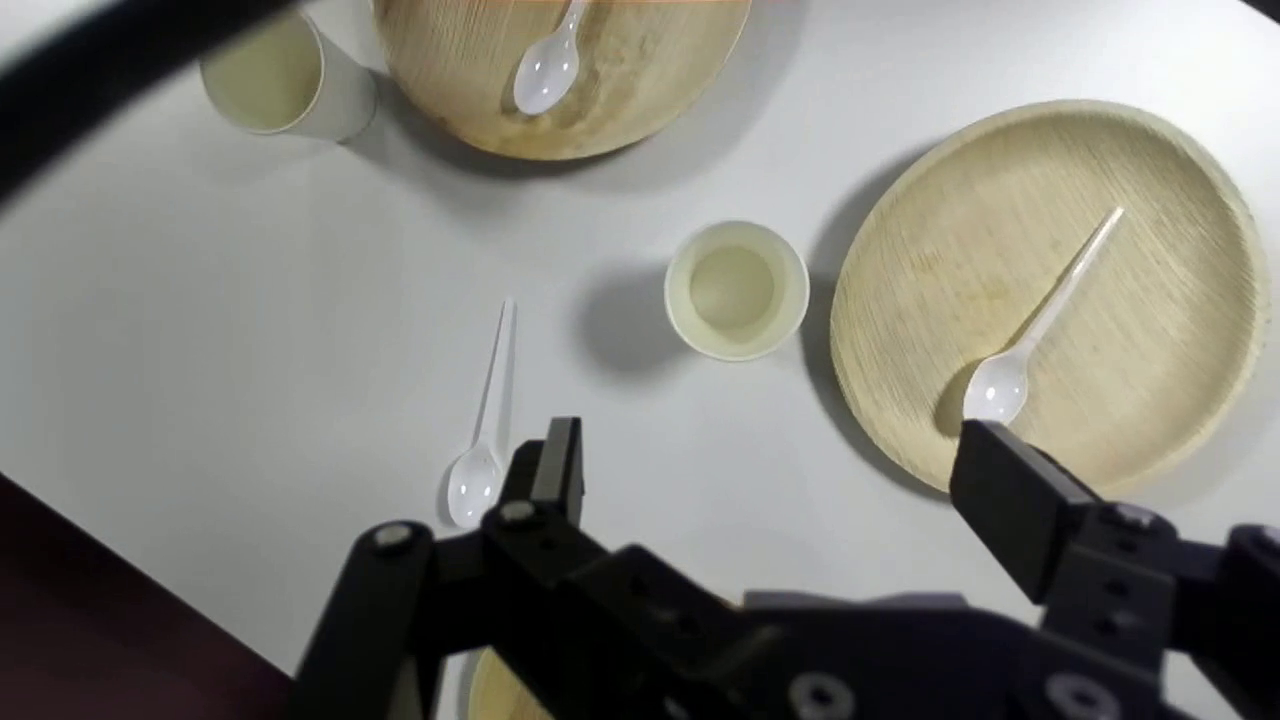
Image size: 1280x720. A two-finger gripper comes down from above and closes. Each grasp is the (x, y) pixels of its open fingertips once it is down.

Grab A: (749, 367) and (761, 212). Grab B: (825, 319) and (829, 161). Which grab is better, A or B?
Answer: A

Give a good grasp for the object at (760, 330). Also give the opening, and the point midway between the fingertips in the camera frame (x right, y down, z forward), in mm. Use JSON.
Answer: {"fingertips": [[675, 339], [795, 238]], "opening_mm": 90, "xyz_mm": [61, -40, 399]}

